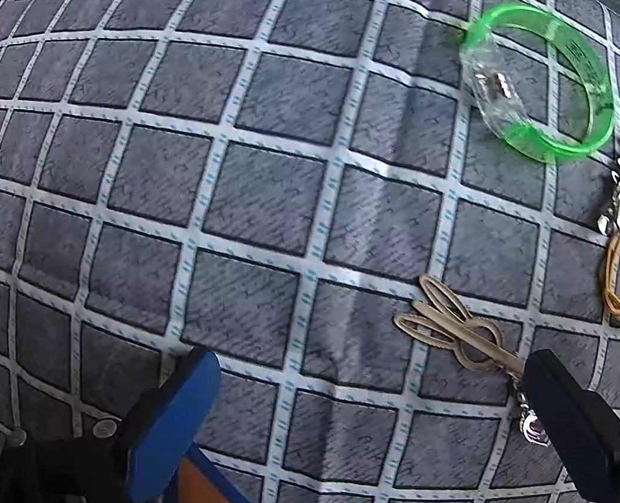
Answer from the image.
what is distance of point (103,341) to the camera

About 12.1 cm

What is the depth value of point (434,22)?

About 12.9 cm

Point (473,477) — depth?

About 11.6 cm

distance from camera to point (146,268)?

About 12.3 cm

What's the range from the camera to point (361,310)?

About 12.1 cm

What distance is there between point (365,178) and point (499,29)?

About 10.1 cm

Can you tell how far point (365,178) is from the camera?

About 12.3 cm

